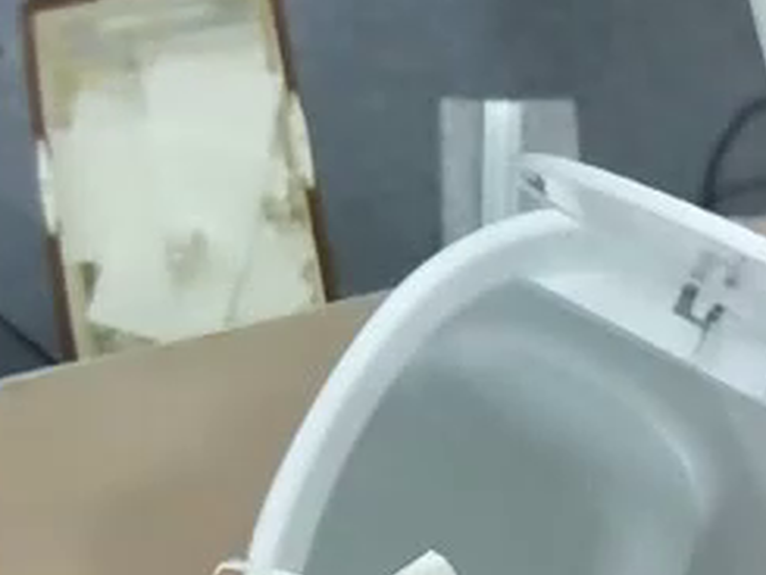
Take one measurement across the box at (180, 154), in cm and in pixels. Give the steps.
Real size ≈ 25.5 cm
Opposite edges: (39, 180), (307, 132)
Size in the image = √((307 − 39)² + (180 − 132)²) = 272 px
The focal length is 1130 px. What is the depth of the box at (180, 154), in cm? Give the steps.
Distance from the camera = focal length × real size / size in the image = 1130 × 25.5 / 272 = 105.9 cm
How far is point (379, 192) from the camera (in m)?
1.245
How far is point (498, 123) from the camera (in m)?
1.240
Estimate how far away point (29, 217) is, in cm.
118.0
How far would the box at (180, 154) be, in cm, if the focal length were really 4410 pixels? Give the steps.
Distance from the camera = focal length × real size / size in the image = 4410 × 25.5 / 272 = 413.4 cm
